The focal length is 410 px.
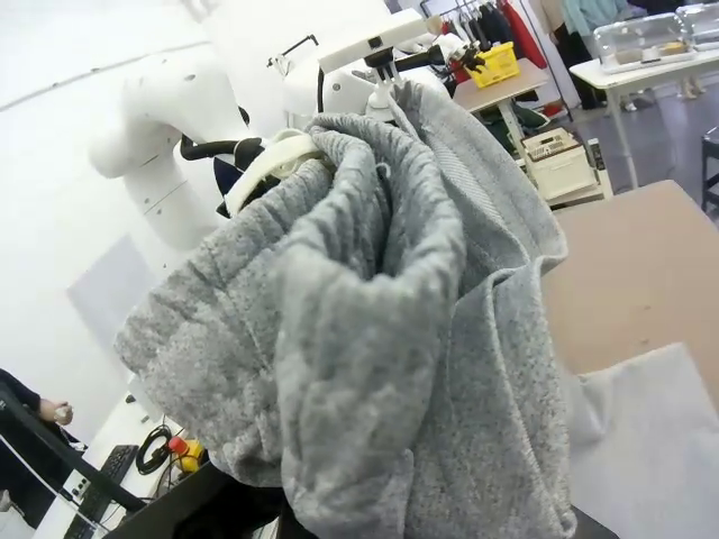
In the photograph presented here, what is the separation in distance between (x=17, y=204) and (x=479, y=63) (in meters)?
3.077

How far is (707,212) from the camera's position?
1547mm

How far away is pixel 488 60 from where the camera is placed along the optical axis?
2.054 meters

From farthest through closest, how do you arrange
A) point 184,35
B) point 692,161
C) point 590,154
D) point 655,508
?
point 184,35 > point 692,161 > point 590,154 > point 655,508

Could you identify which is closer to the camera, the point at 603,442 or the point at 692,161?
the point at 603,442

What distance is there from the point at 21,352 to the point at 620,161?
4152mm

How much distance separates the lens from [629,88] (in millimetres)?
1180

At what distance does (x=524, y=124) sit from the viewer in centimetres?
306.3

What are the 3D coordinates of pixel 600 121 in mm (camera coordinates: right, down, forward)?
(2223, -1480, 3114)

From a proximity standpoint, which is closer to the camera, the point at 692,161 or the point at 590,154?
the point at 590,154

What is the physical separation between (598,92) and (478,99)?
230.8 cm

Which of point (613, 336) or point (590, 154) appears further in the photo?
point (590, 154)

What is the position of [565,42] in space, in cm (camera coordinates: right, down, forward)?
(192.2, -224.8, 300.8)

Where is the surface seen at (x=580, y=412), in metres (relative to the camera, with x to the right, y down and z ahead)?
(0.237, 0.142, 0.379)

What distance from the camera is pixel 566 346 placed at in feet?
1.520

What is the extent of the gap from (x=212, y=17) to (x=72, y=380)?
371.8 cm

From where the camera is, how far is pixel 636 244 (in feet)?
1.731

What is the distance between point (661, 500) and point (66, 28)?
417.5cm

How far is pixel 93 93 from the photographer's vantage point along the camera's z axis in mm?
2615

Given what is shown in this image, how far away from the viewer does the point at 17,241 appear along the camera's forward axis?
1963 mm

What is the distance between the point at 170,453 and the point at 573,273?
37.36 inches

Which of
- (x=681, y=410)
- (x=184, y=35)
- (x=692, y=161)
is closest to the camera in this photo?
(x=681, y=410)

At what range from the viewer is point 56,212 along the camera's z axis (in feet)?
7.398
